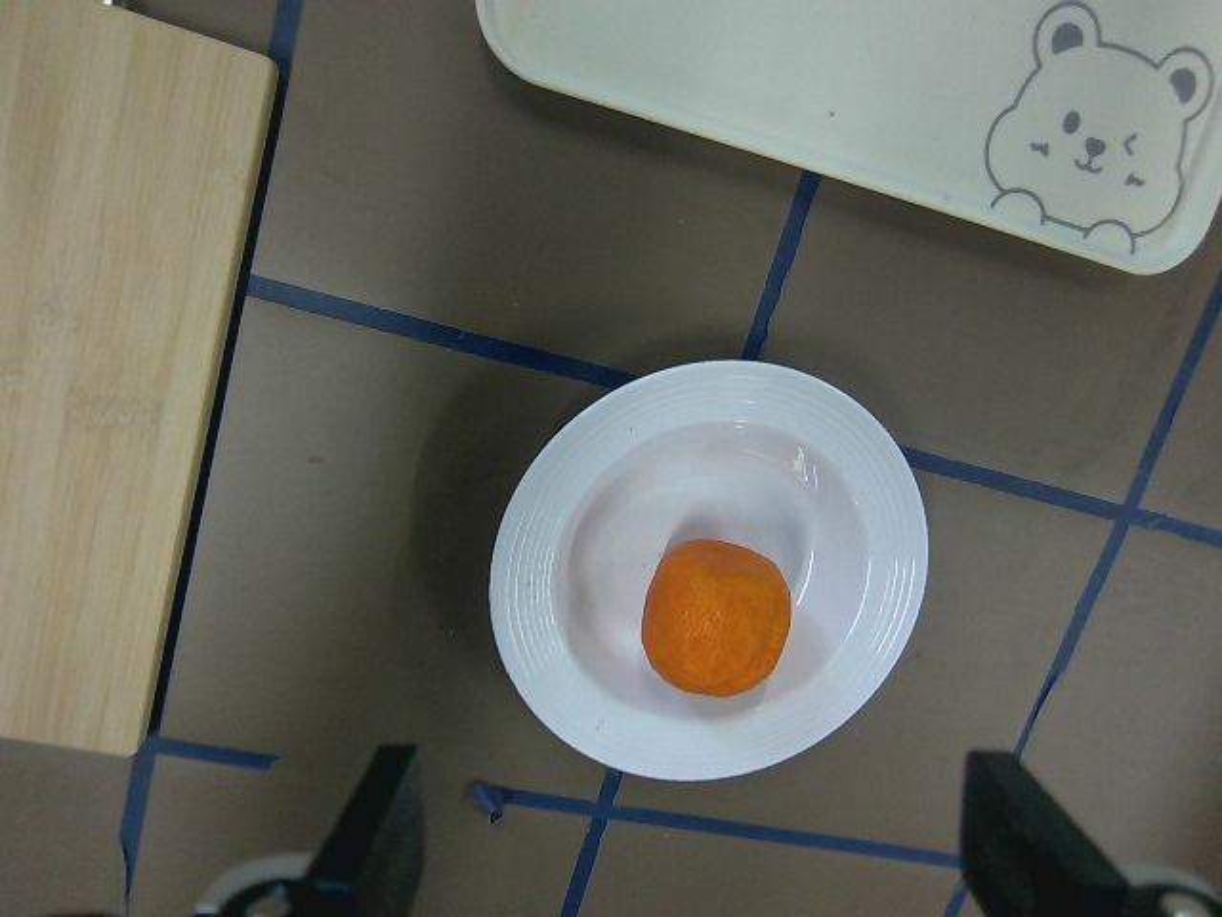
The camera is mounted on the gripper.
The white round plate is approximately 8.7 inches in width.
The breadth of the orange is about 2.7 inches.
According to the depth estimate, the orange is 15.9 inches from the camera.
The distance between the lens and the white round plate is 17.3 inches.
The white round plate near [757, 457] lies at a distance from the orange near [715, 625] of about 3.5 inches.
